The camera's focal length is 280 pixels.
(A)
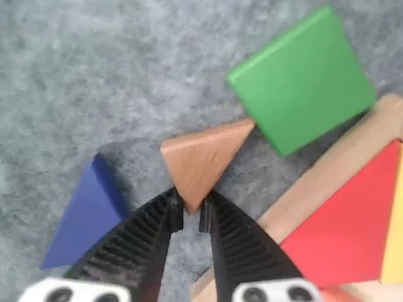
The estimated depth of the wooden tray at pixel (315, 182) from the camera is 10.6 cm.
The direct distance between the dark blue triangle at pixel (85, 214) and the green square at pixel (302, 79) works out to 9.2 cm.
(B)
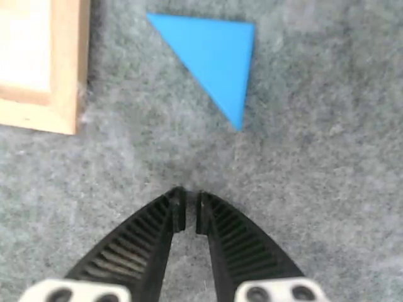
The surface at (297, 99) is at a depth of 10.5 cm.
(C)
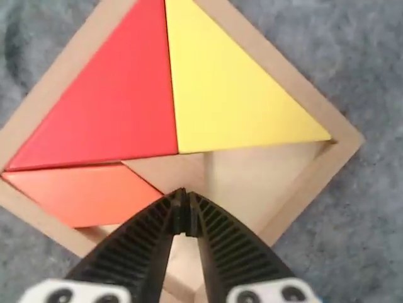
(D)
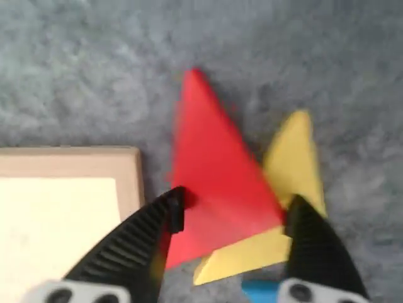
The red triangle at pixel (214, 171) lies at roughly 11.4 cm from the camera.
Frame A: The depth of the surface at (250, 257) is 8.8 cm.
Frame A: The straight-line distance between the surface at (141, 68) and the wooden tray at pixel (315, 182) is 7.5 cm.
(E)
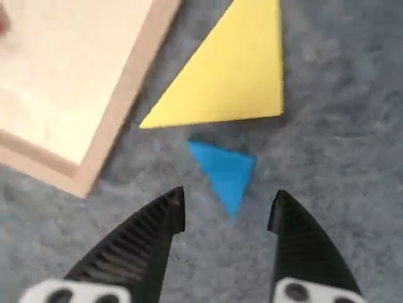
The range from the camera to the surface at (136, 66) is 12.5 cm.
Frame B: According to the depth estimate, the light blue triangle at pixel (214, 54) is 9.1 cm from the camera.
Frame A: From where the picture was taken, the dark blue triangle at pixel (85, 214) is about 10.9 cm away.
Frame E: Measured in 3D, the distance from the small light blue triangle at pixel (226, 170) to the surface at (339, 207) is 7.0 cm.
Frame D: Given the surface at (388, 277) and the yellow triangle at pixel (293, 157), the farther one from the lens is the surface at (388, 277).
